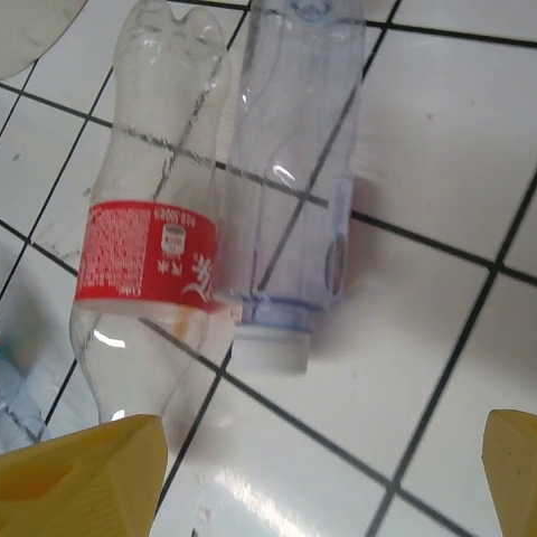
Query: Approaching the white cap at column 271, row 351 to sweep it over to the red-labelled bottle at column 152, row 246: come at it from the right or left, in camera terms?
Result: right
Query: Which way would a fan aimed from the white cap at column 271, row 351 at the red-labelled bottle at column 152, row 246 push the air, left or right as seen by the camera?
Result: left
